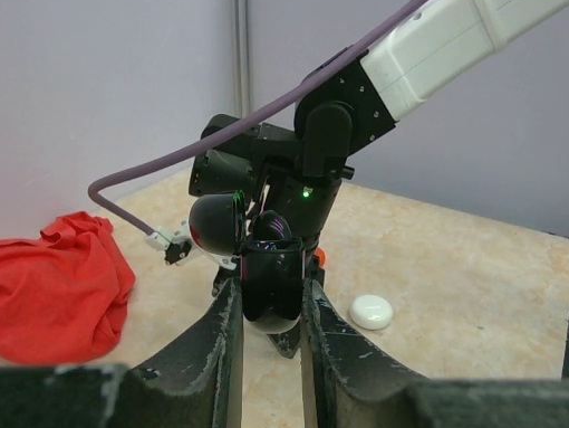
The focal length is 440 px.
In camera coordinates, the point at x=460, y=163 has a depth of 79.5 cm.
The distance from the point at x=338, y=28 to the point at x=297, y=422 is 69.2 cm.
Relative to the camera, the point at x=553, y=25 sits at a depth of 64.8 cm.
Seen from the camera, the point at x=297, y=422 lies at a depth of 39.0 cm.
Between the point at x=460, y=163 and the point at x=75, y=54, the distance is 66.0 cm.
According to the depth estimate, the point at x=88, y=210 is 73.8 cm from the camera.
